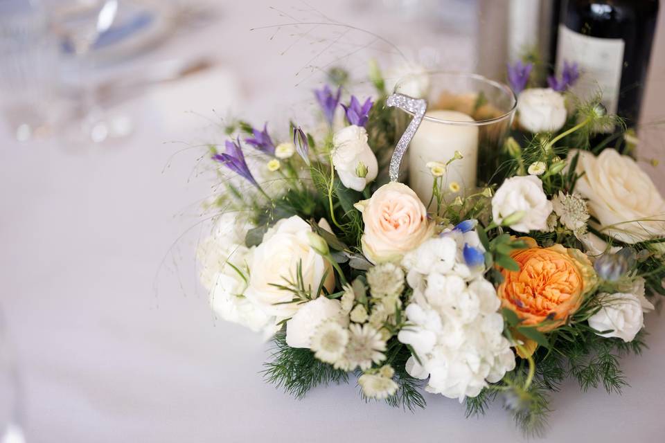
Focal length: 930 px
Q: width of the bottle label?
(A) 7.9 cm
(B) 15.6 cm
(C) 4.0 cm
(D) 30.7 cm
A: (A) 7.9 cm
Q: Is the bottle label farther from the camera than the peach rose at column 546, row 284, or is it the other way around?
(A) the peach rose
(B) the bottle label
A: (B) the bottle label
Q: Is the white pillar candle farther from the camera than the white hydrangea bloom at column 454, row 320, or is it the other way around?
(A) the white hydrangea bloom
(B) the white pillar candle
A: (B) the white pillar candle
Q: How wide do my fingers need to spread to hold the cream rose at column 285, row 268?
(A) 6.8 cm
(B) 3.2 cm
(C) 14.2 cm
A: (A) 6.8 cm
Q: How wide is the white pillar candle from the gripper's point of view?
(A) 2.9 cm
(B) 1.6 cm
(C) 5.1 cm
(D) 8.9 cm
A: (C) 5.1 cm
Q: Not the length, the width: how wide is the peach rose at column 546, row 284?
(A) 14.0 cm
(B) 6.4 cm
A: (B) 6.4 cm
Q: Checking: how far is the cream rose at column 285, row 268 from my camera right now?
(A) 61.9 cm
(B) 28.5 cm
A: (A) 61.9 cm
